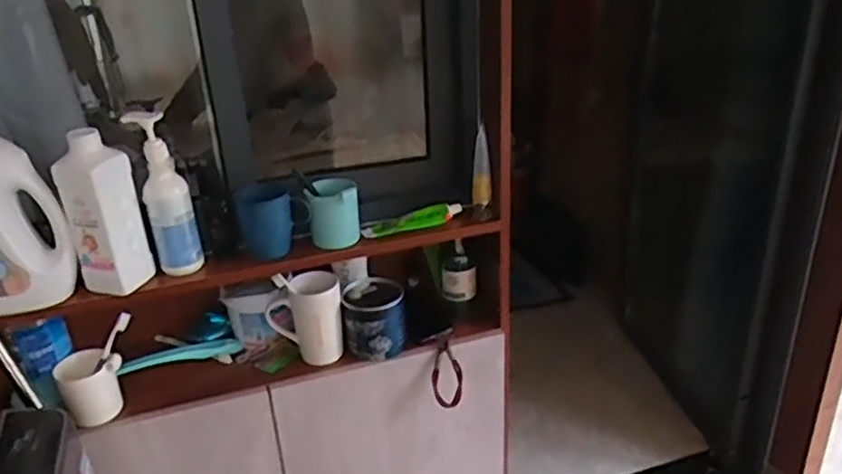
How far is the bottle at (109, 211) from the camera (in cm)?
95.7
